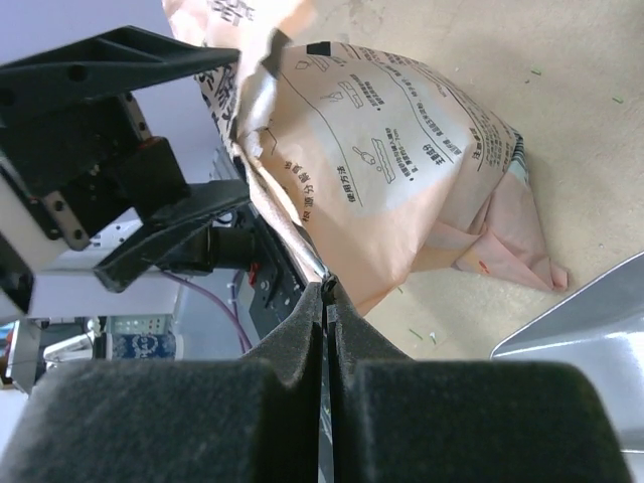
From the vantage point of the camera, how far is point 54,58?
194mm

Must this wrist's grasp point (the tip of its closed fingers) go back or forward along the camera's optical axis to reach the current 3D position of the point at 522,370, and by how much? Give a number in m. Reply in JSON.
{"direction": "back", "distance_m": 0.116}

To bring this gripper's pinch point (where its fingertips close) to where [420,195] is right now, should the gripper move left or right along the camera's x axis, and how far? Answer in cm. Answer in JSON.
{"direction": "right", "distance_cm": 4.2}

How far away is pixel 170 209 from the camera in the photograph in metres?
0.27

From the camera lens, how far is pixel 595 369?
0.689ft

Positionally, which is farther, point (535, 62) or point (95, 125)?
point (535, 62)

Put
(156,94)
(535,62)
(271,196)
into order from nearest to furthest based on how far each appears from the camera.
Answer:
(271,196), (535,62), (156,94)

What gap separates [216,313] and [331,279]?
25.88 inches

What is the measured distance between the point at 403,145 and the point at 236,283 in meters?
0.52

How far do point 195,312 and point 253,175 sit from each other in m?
0.78

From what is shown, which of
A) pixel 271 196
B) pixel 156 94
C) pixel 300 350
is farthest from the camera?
pixel 156 94

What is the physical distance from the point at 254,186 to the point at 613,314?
0.19m

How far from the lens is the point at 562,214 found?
23.5 centimetres

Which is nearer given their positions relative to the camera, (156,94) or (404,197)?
(404,197)

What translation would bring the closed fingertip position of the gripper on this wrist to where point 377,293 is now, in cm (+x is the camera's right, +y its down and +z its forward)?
(2.2, 0.4, 1.9)

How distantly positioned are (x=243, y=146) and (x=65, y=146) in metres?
0.11

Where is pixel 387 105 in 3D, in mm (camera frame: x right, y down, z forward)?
(29, -70, 196)

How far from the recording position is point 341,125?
18.4 cm

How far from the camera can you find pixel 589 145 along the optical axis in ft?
0.74

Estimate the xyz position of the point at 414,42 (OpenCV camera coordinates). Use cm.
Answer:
(7.6, -18.2, 35.0)

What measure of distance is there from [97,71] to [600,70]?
26.6cm

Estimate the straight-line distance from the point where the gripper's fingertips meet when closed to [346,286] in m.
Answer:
0.02

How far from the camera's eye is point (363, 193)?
0.575ft

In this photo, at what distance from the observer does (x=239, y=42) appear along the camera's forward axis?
16.9 centimetres

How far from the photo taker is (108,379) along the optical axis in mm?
34

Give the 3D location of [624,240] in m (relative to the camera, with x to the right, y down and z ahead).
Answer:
(0.157, -0.003, 0.207)
